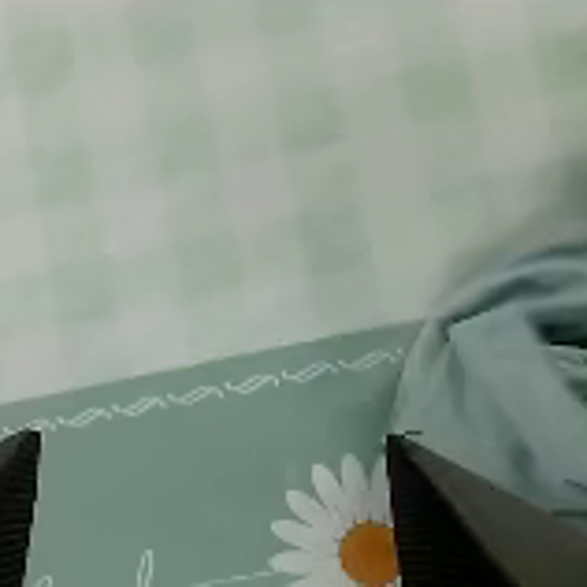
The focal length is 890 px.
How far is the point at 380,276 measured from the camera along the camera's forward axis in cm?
53.7

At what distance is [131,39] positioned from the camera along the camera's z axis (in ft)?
1.848

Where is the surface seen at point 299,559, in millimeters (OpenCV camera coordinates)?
(3, 155, 516)

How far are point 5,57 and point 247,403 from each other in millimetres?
269

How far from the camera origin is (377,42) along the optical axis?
0.556m

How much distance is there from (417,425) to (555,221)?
0.145 m

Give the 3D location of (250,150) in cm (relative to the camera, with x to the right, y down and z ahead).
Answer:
(-2.6, -8.8, 55.0)

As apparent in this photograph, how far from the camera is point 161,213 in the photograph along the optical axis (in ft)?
1.795

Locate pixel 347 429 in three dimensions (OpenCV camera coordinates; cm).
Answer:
(3.1, 8.0, 52.5)

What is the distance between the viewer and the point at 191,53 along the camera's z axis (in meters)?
0.560

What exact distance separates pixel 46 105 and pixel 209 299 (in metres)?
0.163

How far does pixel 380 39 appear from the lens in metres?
0.556

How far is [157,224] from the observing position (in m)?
0.546

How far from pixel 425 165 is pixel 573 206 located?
0.292 feet

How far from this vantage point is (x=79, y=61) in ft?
1.845

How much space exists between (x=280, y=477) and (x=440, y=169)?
20.7 cm

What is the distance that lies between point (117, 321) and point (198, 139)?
0.405ft

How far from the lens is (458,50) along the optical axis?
1.816 ft
